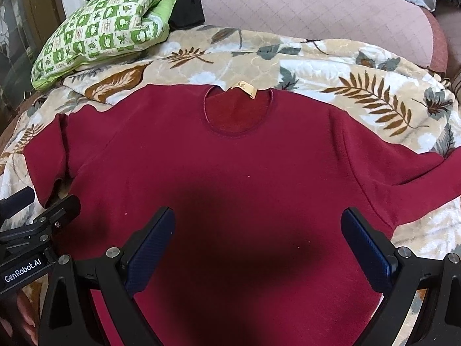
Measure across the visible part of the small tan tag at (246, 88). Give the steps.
Actual size ~ 3.4 cm
Opposite edges: (235, 83), (256, 93)
Apparent size = sqrt((256 - 235)**2 + (93 - 83)**2) = 23 px
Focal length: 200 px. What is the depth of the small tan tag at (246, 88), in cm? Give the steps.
Depth = focal length * actual size / apparent size = 200 * 3.4 / 23 = 29.6 cm
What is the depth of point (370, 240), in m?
0.08
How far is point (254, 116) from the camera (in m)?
0.27
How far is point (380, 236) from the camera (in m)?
0.08
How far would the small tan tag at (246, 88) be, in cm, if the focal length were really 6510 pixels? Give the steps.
Depth = focal length * actual size / apparent size = 6510 * 3.4 / 23 = 962.3 cm
